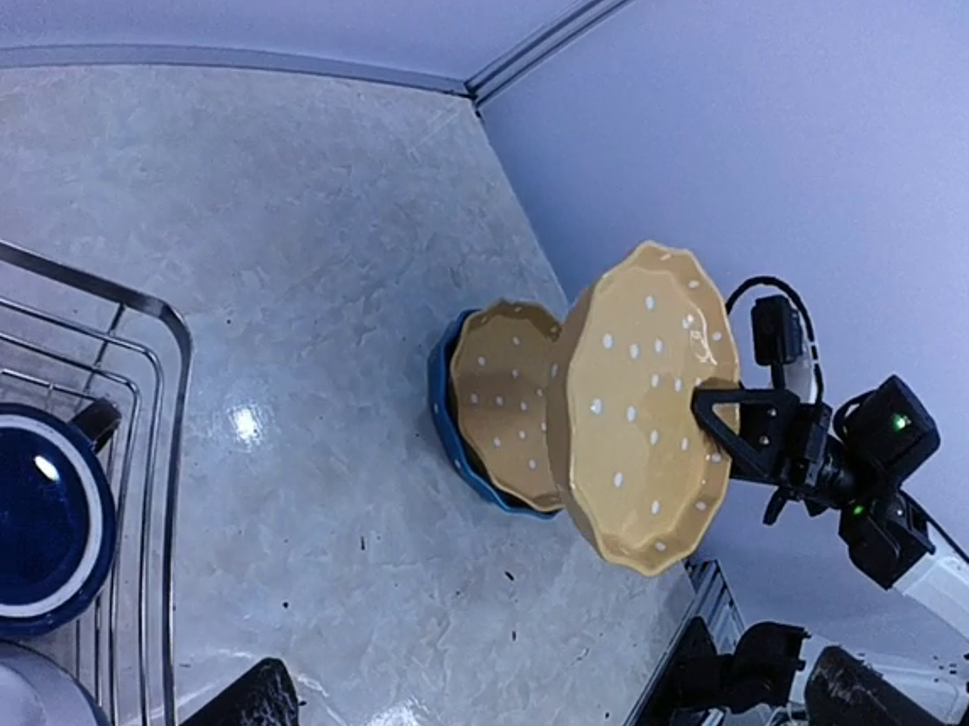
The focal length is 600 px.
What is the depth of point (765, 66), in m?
0.575
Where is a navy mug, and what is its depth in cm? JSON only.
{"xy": [58, 510], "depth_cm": 15.7}
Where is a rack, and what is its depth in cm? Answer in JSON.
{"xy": [85, 337], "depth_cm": 27.1}
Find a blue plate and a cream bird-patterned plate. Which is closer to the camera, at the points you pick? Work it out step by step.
Blue plate: pixel (460, 456), depth ~ 46.0 cm
Cream bird-patterned plate: pixel (640, 476), depth ~ 34.8 cm
Compare the depths: 34.8 < 46.0
Closer to the camera: cream bird-patterned plate
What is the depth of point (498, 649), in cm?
44.6
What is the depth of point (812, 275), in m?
0.621
